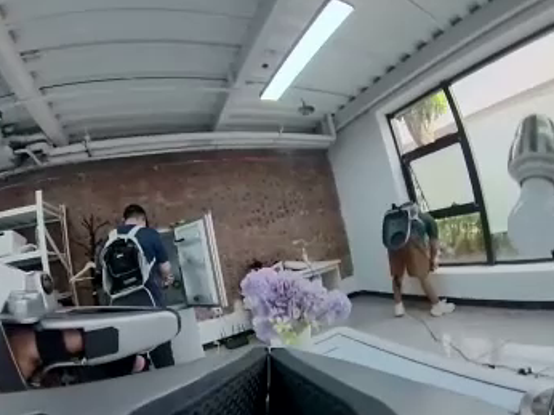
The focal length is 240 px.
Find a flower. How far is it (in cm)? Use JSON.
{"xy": [293, 303], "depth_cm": 33.8}
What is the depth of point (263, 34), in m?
1.53
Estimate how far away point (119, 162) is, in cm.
266.3
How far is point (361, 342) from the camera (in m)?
0.70
